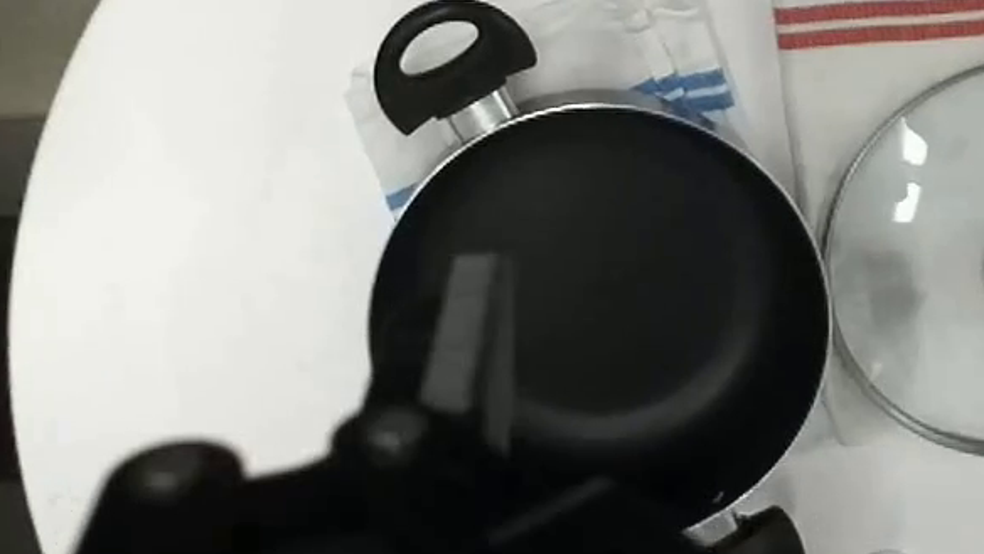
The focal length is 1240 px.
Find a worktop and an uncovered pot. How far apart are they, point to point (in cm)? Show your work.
Worktop: at (256, 63), depth ≈ 74.2 cm
Uncovered pot: at (627, 282), depth ≈ 75.3 cm
Gap across the image ≈ 25.9 cm
Depth gap = 75.3 − 74.2 = 1.1 cm
Straight-line distance = √(gap across the image² + depth gap²) = √(25.9² + 1.1²) = 25.9 cm
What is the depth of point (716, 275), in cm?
75.2
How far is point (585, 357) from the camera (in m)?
0.763
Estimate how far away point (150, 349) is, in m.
0.775
